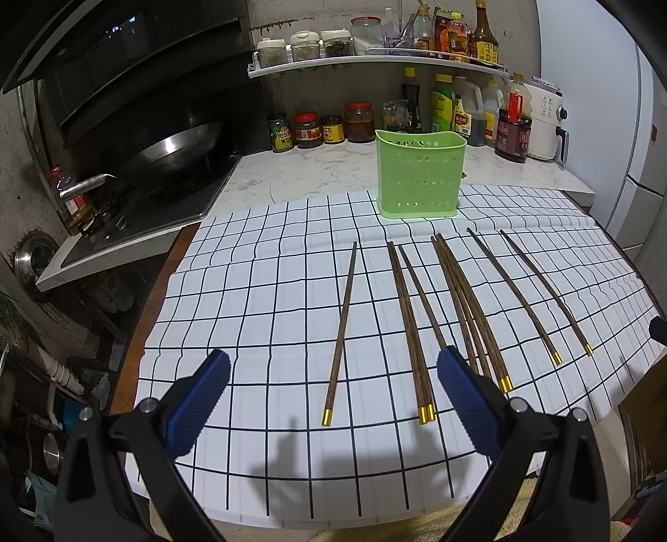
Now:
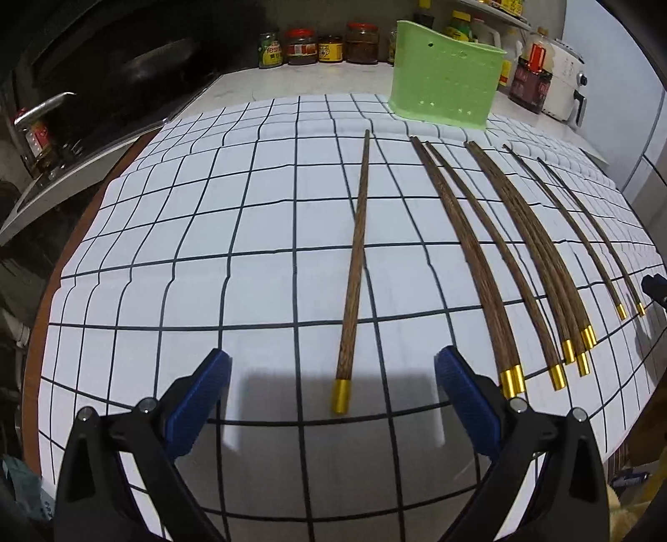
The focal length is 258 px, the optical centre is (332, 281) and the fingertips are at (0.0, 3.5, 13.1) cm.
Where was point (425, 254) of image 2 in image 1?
[381, 342]
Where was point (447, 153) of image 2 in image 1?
[414, 252]
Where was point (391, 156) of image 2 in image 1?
[370, 265]
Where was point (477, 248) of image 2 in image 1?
[416, 334]
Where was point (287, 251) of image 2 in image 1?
[302, 343]
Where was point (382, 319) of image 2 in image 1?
[351, 380]
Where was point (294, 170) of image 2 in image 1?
[305, 283]
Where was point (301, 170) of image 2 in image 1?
[309, 283]
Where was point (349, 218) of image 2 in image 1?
[338, 320]
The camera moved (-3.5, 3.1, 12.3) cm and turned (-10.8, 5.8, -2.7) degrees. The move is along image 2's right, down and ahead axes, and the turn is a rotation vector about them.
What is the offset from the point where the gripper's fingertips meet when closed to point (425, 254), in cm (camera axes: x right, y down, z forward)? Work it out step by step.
Same point in image 1: (381, 342)
Lens distortion: small
Without the rotation = (381, 342) rotated by (10.8, -5.8, 2.7) degrees = (352, 293)
Shift in x = 352 − 425 = -73 px
Pixels from centre = 352 − 332 = 20 px
Depth = (focal length × move right − pixels from centre × move ahead) ÷ shift = (258 × (-3.5) − 20 × 12.3) ÷ (-73) = (-903 − 246) ÷ (-73) = -1149 ÷ (-73) = 15.7 cm
Right of the camera ≈ 6.0 cm
Down from the camera ≈ -1.7 cm
Offset = (right, down, depth) − fingertips = (6.0, -1.7, 15.7) − (0.0, 3.5, 13.1) = (6.0, -5.2, 2.6) cm
Would closing now pinch that exact spot? no
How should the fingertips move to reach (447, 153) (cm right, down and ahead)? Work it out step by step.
Same point in image 1: (414, 252)
Lens distortion: too large to triangulate
Depth ≈ 22.3 cm
Right of the camera ≈ 11.8 cm
Down from the camera ≈ -13.2 cm
Offset = (right, down, depth) − fingertips = (11.8, -13.2, 22.3) − (0.0, 3.5, 13.1) = (11.8, -16.7, 9.2) cm
Would closing now pinch that exact spot? no
